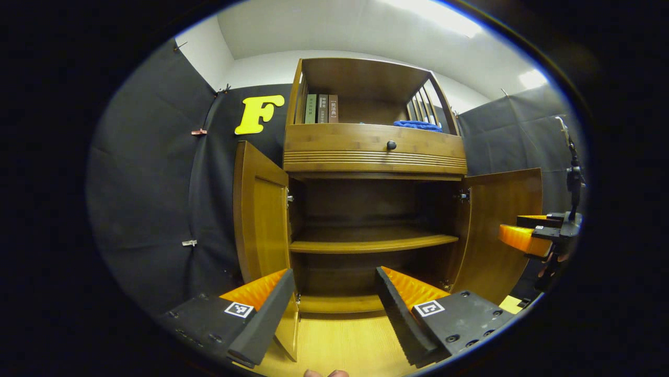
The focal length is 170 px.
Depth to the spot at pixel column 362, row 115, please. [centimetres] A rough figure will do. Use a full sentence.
The spot at pixel column 362, row 115 appears at a camera distance of 83 centimetres.
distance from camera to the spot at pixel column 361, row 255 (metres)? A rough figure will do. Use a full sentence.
Measured from the camera, the spot at pixel column 361, row 255 is 0.79 metres away.
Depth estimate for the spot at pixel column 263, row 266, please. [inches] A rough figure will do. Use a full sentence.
From the lens, the spot at pixel column 263, row 266 is about 7 inches away.
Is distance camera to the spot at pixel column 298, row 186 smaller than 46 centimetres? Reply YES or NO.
NO
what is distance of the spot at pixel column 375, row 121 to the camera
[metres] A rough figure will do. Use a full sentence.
Looking through the camera, the spot at pixel column 375, row 121 is about 0.83 metres away.
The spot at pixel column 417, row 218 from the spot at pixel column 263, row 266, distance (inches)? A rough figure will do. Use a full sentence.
The straight-line distance between the spot at pixel column 417, row 218 and the spot at pixel column 263, row 266 is 31 inches.
